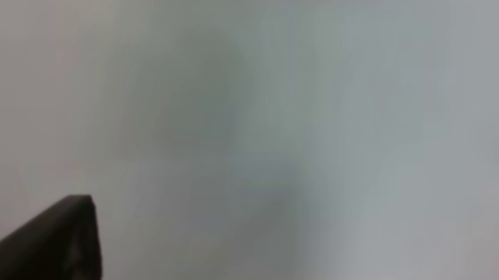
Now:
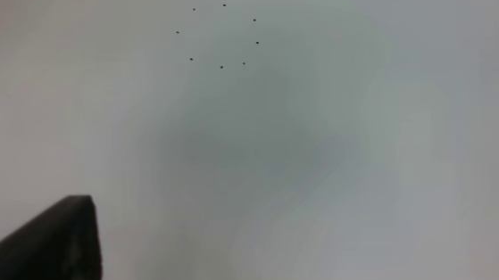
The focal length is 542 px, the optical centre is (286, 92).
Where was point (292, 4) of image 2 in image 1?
out of view
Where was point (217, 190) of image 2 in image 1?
[206, 34]
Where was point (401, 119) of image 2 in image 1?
out of view
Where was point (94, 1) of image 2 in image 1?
out of view
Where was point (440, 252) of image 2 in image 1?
[468, 100]
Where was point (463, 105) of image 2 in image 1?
out of view
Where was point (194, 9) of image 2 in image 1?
out of view
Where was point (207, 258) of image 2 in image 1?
[200, 115]
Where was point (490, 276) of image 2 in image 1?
out of view
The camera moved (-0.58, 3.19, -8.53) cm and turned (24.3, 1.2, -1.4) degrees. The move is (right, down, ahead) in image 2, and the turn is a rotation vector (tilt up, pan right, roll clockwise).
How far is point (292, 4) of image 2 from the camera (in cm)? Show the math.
Same point in image 1: out of view, so can't triangulate
Estimated depth ≈ 56.0 cm
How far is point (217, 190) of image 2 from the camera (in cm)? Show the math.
Same point in image 1: (206, 34)
Lens distortion: small
With the camera's turn undone = (206, 34) rotated by (-24.3, -1.2, 1.4) degrees = (189, 268)
Disparity in y = 268 - 190 = 78 px
Pixels from centre = 268 - 92 = 176 px
Depth = (focal length * move down - pixels from centre * move ahead) / disparity = (542 * 3.19 - 176 * (-8.53)) / 78 = (1728.98 - (-1501.28)) / 78 = 3230.26 / 78 = 41.4 cm
